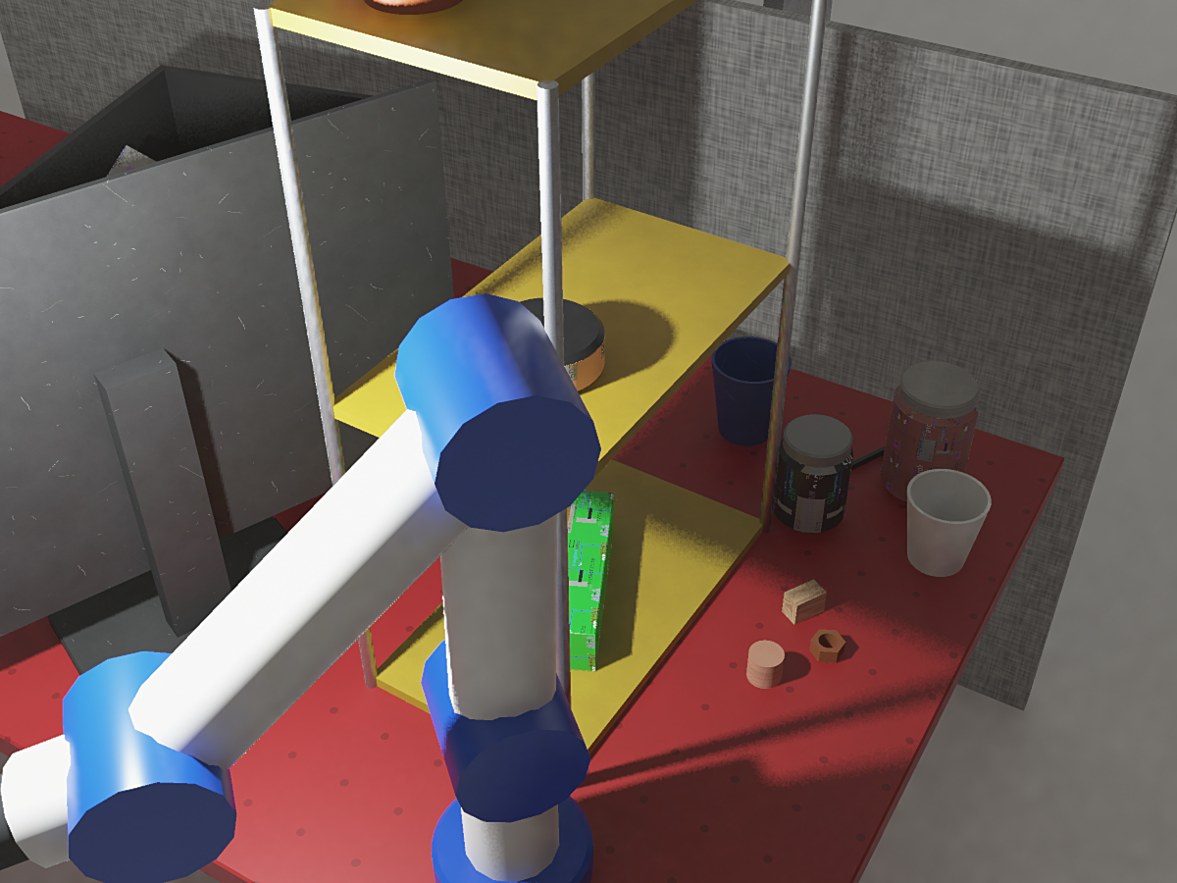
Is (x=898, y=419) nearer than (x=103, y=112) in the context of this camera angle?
Yes

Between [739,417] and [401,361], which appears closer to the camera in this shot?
[401,361]

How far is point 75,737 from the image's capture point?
30.48 inches

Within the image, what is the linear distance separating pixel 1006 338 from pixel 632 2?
1.002 meters

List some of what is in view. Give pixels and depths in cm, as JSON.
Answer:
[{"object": "cylinder", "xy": [765, 664], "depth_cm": 114.0}]

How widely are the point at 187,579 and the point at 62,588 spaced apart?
0.326 ft

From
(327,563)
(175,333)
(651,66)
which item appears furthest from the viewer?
(651,66)

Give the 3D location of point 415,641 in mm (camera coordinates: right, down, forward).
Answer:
(-149, 172, 1185)

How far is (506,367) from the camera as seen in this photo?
27.85 inches

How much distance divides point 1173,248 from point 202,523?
8.063 ft

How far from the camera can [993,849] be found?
1813 millimetres

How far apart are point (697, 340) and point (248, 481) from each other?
41.9cm

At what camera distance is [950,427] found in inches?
49.57

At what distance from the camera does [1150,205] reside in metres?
1.475

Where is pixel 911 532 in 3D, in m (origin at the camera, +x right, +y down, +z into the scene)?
(0.292, 0.082, 1.241)

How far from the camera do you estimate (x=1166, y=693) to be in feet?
6.608

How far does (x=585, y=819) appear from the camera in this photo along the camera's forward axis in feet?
3.335

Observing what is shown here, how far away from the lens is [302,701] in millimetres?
1148
